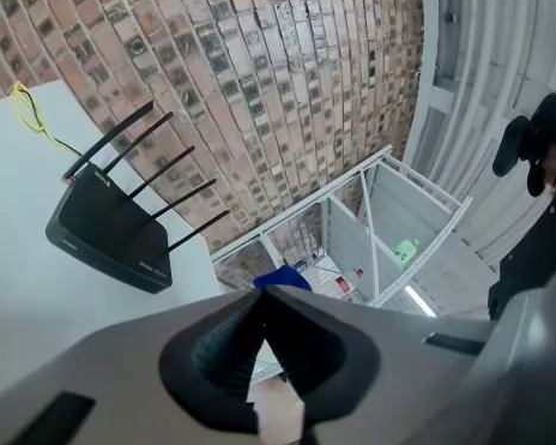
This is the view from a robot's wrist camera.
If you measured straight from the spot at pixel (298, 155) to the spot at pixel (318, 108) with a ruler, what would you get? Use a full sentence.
The distance from the spot at pixel (298, 155) to the spot at pixel (318, 108) is 23.1 cm.
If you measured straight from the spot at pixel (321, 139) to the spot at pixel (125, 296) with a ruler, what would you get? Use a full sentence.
The distance from the spot at pixel (321, 139) to the spot at pixel (125, 296) is 91.9 cm.
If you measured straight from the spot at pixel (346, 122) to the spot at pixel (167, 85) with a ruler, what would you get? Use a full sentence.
The distance from the spot at pixel (346, 122) to the spot at pixel (167, 85) is 82.2 cm.
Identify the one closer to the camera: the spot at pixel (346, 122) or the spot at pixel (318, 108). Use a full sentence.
Checking the spot at pixel (346, 122) against the spot at pixel (318, 108), the one with less depth is the spot at pixel (318, 108).
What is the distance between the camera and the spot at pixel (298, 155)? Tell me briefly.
The depth of the spot at pixel (298, 155) is 81.4 cm.
